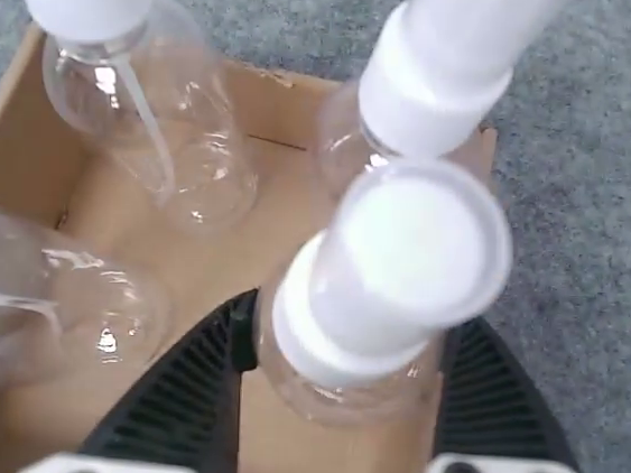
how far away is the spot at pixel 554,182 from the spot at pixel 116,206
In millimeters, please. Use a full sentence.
The 3D distance between the spot at pixel 116,206 and the spot at pixel 554,182 comes to 192 millimeters.

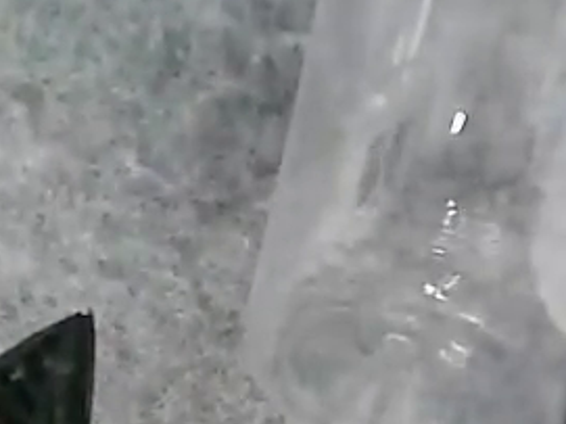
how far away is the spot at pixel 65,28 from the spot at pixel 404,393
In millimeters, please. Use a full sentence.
The 3D distance between the spot at pixel 404,393 and the spot at pixel 65,28 comes to 79 millimeters.

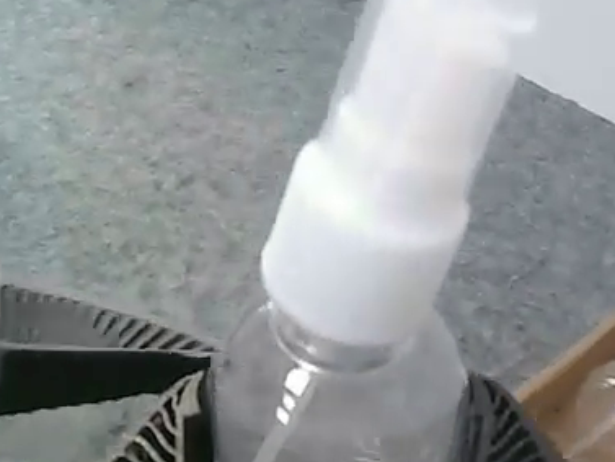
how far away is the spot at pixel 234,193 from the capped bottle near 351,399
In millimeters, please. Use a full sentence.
The 3D distance between the capped bottle near 351,399 and the spot at pixel 234,193 comes to 349 millimeters.

